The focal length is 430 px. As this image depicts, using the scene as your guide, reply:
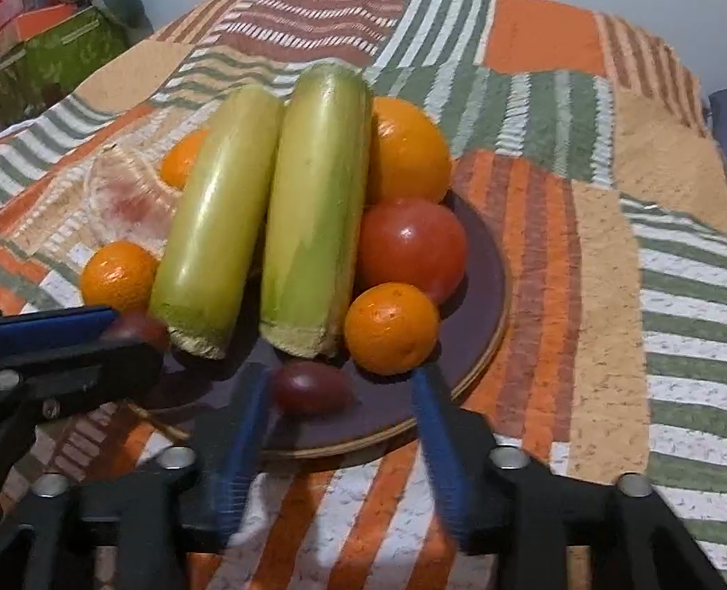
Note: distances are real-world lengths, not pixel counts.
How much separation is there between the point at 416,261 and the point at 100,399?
4.61 inches

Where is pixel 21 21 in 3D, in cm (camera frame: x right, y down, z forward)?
(-106.7, -85.2, 82.1)

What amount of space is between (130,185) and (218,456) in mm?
149

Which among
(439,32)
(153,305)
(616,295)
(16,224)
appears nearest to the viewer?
(153,305)

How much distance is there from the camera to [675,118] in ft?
0.921

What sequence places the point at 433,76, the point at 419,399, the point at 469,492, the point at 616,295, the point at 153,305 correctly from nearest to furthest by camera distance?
the point at 469,492
the point at 419,399
the point at 153,305
the point at 616,295
the point at 433,76

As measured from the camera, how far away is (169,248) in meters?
0.153

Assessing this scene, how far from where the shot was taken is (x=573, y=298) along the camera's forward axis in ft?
0.587

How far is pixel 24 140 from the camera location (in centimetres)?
28.2

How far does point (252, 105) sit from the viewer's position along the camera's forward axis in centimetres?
16.4

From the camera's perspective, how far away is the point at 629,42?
32.0 cm

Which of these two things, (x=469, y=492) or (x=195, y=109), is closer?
(x=469, y=492)

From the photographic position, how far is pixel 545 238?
21.0cm

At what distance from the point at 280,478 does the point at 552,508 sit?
9.7 centimetres

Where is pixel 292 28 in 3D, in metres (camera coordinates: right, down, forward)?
(-0.073, -0.285, 0.395)

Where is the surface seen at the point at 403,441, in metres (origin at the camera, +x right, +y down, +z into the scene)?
(0.014, 0.051, 0.143)

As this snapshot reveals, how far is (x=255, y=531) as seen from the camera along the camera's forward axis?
0.127 m

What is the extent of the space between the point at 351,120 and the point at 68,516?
152 mm

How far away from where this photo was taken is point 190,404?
0.464 feet

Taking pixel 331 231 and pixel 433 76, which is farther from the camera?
pixel 433 76

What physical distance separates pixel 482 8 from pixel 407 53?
0.416ft

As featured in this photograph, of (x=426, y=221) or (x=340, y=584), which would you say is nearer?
(x=340, y=584)

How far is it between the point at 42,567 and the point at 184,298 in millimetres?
111
